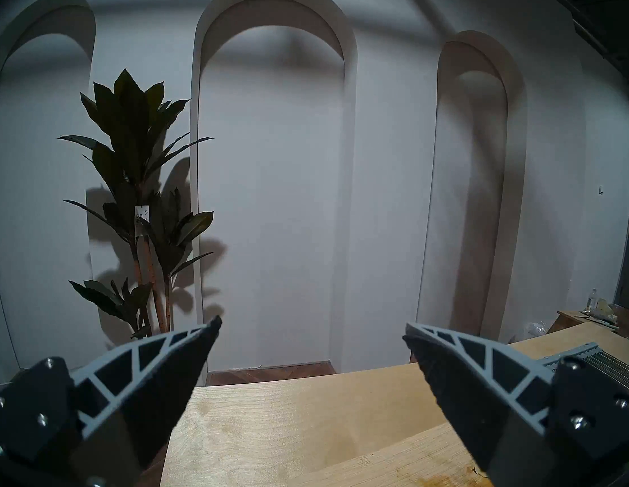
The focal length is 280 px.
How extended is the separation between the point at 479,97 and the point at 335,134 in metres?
1.141

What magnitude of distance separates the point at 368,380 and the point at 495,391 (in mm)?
509

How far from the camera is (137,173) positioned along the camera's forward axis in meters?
1.039

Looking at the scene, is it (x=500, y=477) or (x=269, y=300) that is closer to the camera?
(x=500, y=477)

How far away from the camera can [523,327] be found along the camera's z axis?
2022 mm

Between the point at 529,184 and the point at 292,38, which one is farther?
the point at 529,184

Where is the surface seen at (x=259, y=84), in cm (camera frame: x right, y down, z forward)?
(-29.8, -85.8, 143.4)

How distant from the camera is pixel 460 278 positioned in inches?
78.44

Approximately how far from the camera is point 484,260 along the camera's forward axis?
2.021 m

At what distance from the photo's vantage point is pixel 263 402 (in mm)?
450

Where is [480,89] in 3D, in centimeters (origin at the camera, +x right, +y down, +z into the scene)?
(118.0, -110.2, 177.4)

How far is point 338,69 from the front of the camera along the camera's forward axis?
4.973 ft

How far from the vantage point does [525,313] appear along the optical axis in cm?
199.7

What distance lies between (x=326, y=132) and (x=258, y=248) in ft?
2.547

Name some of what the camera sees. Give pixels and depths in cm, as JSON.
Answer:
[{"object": "board", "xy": [373, 481], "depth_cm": 29.5}]

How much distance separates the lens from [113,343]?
1294 millimetres

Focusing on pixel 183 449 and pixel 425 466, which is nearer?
pixel 425 466

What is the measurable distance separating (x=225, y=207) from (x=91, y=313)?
0.982 meters
